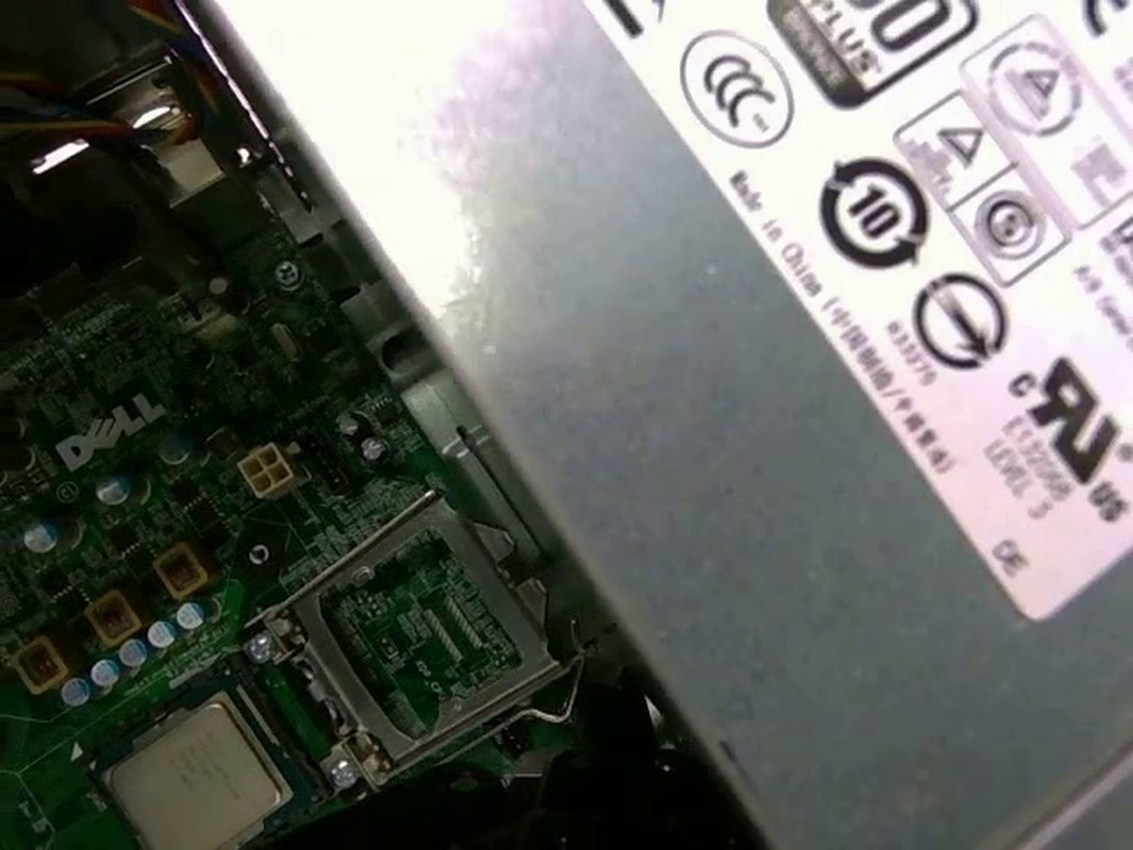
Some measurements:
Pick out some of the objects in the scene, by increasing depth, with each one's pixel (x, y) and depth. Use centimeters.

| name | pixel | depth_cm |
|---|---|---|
| silver metal power supply | [806, 328] | 4.1 |
| metal cpu socket bracket | [303, 638] | 16.9 |
| green motherboard | [243, 592] | 17.1 |

